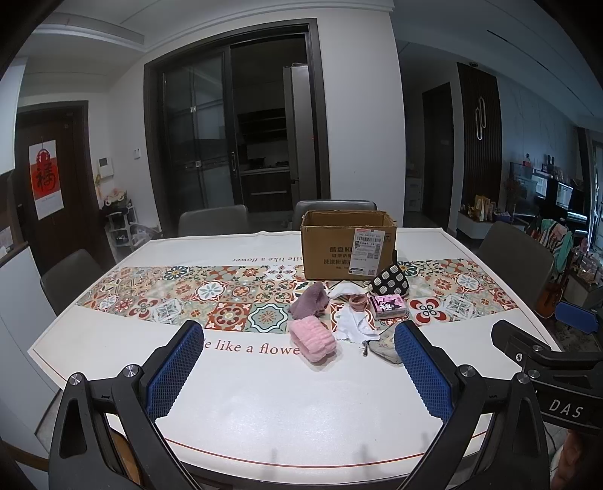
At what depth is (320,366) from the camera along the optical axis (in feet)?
1.197

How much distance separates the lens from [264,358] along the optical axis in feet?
1.271

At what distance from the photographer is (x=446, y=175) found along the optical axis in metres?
2.579

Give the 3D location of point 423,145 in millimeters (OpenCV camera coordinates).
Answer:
(2076, -1846, 3128)

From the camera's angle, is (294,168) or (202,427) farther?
(294,168)

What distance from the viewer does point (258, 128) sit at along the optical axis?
332.4cm

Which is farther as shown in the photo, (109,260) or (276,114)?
(276,114)

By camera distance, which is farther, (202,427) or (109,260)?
(109,260)

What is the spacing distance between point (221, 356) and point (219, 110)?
185.4 cm

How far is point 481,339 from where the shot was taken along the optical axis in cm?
34.5

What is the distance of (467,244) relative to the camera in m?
2.238

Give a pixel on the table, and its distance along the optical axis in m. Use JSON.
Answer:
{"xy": [264, 415], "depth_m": 0.283}

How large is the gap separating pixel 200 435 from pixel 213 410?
50mm

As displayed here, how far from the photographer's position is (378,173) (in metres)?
1.570

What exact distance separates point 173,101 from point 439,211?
355.6cm

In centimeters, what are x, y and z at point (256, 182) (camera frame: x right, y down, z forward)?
(-68.2, -117.7, 353.1)

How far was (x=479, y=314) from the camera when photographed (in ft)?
1.338

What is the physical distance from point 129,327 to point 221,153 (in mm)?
1630
